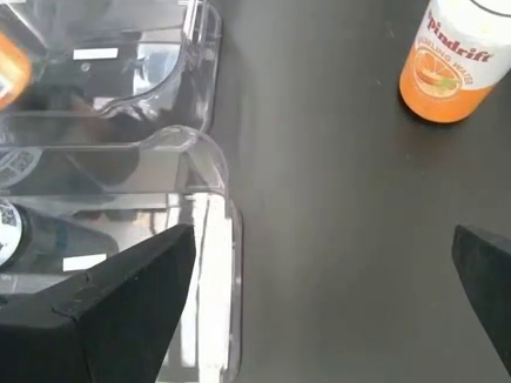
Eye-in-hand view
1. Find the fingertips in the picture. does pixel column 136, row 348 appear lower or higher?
lower
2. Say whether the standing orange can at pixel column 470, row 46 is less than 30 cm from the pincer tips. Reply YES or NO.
YES
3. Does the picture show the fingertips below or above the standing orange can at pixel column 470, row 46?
below
